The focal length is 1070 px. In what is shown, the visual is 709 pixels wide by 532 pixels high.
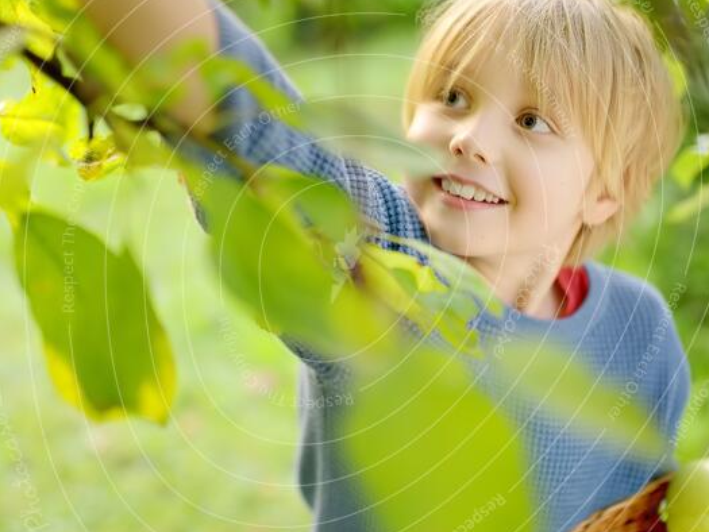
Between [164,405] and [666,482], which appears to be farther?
[666,482]

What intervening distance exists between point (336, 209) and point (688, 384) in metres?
0.43

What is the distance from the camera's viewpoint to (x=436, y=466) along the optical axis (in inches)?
9.6

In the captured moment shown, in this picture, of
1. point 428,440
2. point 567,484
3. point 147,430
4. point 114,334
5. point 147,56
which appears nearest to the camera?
point 114,334

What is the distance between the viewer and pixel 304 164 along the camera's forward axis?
42cm

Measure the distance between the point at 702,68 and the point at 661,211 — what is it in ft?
0.30

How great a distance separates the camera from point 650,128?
1.75 ft

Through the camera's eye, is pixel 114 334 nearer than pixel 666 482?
Yes

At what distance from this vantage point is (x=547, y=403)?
54 cm

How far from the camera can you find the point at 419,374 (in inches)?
9.9

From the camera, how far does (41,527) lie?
0.80 m

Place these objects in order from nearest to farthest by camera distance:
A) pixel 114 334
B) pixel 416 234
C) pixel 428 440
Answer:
pixel 114 334
pixel 428 440
pixel 416 234

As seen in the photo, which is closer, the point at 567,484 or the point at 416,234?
the point at 416,234

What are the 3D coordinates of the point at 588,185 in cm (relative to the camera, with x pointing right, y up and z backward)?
(11, 4, -52)

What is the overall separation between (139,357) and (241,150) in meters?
0.18

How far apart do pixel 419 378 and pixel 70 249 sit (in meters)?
0.09

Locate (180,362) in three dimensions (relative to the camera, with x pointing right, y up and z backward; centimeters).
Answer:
(-16, -9, -94)

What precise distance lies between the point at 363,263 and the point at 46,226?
0.08 meters

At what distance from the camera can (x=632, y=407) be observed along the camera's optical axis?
0.56 metres

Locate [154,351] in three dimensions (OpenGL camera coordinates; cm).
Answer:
(-4, -2, -24)

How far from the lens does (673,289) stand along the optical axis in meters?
0.64

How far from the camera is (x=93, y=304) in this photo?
0.21 m

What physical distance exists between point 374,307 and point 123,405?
0.27ft
